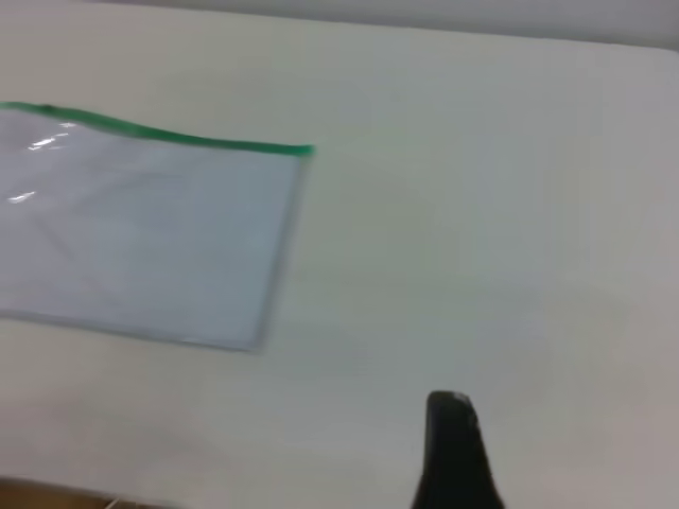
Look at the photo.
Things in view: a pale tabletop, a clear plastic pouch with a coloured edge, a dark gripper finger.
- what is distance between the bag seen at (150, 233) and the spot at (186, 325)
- Around 10.5 cm.
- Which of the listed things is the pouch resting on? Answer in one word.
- Tabletop
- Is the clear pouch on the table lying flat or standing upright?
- It is lying flat on the table.
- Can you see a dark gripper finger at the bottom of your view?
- Yes, you can.
